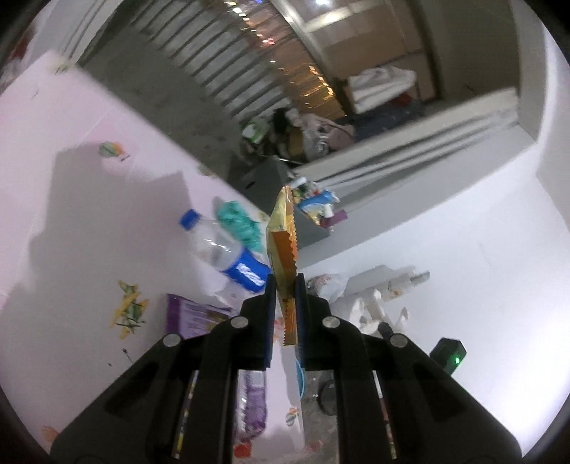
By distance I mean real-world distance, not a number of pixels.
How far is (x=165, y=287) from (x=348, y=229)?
1.421 m

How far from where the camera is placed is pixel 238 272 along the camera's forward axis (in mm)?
341

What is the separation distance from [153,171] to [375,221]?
55.90 inches

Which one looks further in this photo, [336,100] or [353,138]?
[336,100]

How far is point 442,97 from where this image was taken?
75.88 inches

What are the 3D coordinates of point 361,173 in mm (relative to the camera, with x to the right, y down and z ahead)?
(523, -368, 1441)

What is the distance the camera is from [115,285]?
19.8 centimetres

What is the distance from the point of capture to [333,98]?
2019 mm

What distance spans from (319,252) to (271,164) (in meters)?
0.743

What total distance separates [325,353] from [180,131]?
1485 mm

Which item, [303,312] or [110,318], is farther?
[110,318]

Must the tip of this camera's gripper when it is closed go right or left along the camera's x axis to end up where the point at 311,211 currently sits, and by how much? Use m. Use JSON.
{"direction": "right", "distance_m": 0.135}

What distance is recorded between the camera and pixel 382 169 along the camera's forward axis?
1.415 metres

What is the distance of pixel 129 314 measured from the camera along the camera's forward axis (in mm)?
196

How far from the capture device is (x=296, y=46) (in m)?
1.544

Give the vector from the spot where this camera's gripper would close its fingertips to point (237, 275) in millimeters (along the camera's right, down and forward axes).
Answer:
(-80, 45, 213)

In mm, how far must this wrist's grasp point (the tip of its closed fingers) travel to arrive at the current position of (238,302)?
284

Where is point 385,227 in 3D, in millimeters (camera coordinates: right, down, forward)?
(676, 11, 1391)

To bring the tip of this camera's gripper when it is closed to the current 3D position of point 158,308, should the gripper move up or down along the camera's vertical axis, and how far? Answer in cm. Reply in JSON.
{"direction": "down", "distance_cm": 7.4}

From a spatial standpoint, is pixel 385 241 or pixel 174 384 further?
pixel 385 241

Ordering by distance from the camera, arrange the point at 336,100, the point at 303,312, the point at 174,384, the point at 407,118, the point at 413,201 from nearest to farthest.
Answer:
the point at 174,384
the point at 303,312
the point at 413,201
the point at 407,118
the point at 336,100

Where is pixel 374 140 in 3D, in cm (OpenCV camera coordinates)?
(54.6, -53.8, 121.6)

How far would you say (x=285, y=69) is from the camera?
173.0cm

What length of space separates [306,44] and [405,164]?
144.5cm

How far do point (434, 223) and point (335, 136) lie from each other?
3.351 feet

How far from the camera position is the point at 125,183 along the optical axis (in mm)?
262

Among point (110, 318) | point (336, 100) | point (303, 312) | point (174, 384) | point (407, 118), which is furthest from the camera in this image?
point (336, 100)
